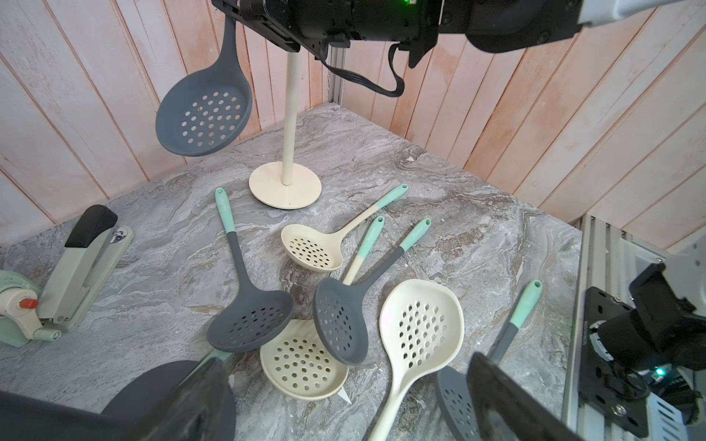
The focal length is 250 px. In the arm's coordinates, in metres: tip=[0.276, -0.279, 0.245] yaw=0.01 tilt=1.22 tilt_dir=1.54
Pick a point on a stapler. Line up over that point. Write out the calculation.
Stapler: pixel (87, 260)
Spot straight below the gripper: (326, 433)
Offset right in the image ≈ -0.314 m
Offset up in the image ≈ 0.160 m
Image right, in the arm's axes = (cos(yaw), sin(yaw)) = (cos(0.01), sin(0.01)) = (1.000, 0.010)
Image up, in the arm's axes = (-sin(yaw), cos(yaw)) = (-0.010, 1.000)
Move = offset right × image right + offset up × image up = -0.314 × (1.000, 0.010) + 0.160 × (-0.010, 1.000) = (-0.316, 0.157) m
Goal = tip + move = (0.276, -0.279) + (-0.316, 0.157) = (-0.040, -0.122) m
Length of the move = √((-0.316)² + 0.157²) = 0.353 m
Lined up already (within 0.02 m)? 0.353 ≥ 0.02, so no
